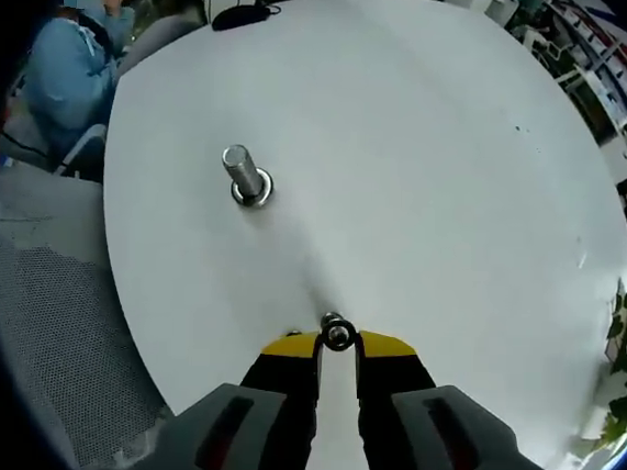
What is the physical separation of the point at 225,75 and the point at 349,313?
0.325 metres

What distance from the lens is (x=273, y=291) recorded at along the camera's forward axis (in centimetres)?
18.8

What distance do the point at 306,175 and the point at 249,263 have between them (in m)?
0.094

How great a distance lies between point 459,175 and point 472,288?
12.2 centimetres

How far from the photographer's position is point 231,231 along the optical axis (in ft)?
0.651

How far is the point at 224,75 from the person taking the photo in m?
0.244

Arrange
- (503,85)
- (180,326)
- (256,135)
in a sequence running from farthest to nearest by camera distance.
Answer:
1. (503,85)
2. (256,135)
3. (180,326)

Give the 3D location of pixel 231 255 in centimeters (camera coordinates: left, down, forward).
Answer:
(7.2, 1.8, 19.4)

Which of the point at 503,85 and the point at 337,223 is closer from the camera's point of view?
the point at 337,223

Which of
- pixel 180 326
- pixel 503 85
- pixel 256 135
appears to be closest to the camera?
pixel 180 326

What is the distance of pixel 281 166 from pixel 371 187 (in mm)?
87

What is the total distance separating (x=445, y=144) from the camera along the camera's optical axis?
219 mm

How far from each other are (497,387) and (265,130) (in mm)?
393

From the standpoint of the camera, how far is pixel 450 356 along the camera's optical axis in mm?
172

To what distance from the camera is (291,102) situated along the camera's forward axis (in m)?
0.229

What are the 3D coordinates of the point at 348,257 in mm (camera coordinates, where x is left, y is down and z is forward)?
(-30, 19, 193)

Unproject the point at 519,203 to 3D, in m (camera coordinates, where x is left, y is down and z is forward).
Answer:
(-0.259, -0.039, 0.205)

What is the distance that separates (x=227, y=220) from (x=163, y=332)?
5.17 inches

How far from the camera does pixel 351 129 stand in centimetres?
22.1

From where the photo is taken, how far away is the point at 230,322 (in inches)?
7.15

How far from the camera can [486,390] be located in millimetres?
159

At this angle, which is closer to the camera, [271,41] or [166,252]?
[166,252]

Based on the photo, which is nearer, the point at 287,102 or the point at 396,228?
the point at 396,228
